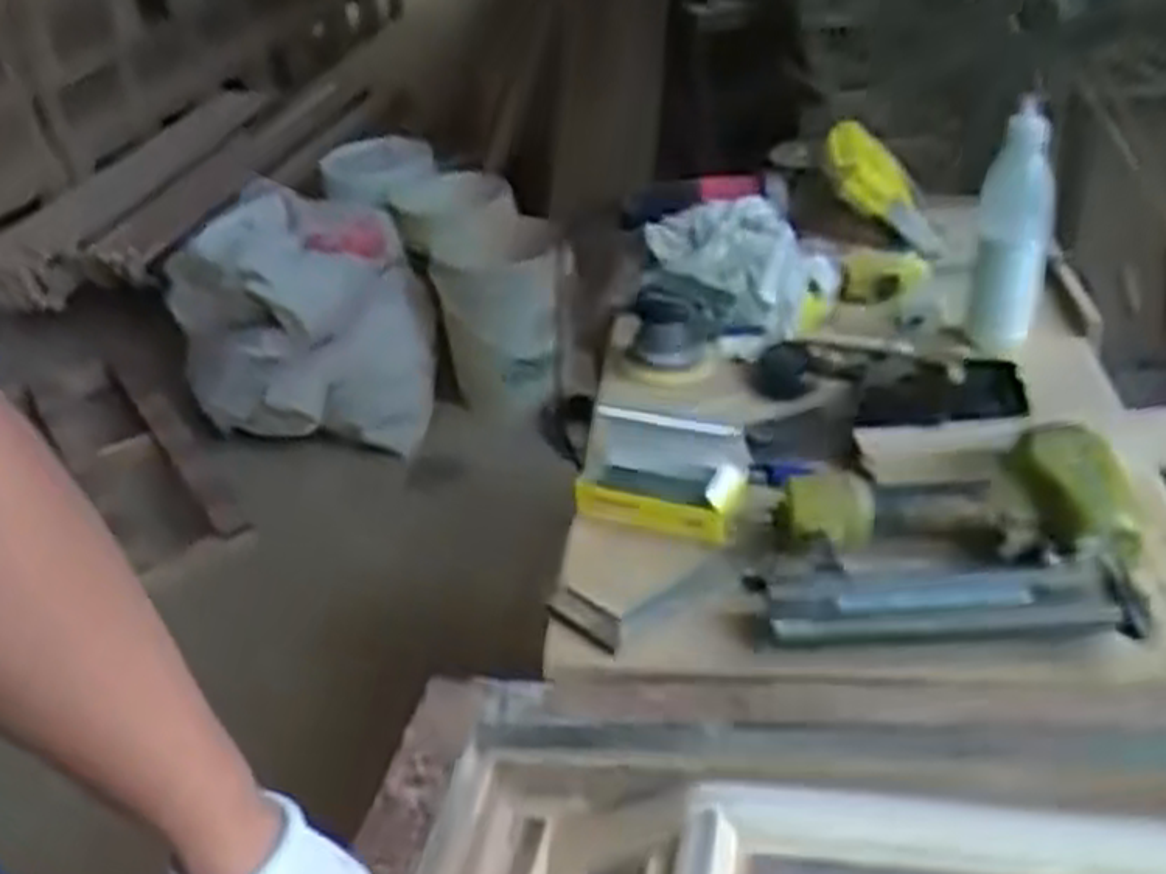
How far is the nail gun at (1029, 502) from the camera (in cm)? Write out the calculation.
Opposite edges: (745, 578), (1134, 573)
Real size parallel to the image plane ≈ 28.2 cm
Apparent size = √((1134 - 745)² + (578 - 573)²) = 389 px
Focal length ≈ 1170 px
Distance from the camera = focal length × real size / apparent size = 1170 × 28.2 / 389 = 84.8 cm
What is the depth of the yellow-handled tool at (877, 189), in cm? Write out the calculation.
Opposite edges: (825, 135), (943, 253)
Real size parallel to the image plane ≈ 18.7 cm
Apparent size = √((943 - 825)² + (253 - 135)²) = 167 px
Distance from the camera = focal length × real size / apparent size = 1170 × 18.7 / 167 = 131.0 cm
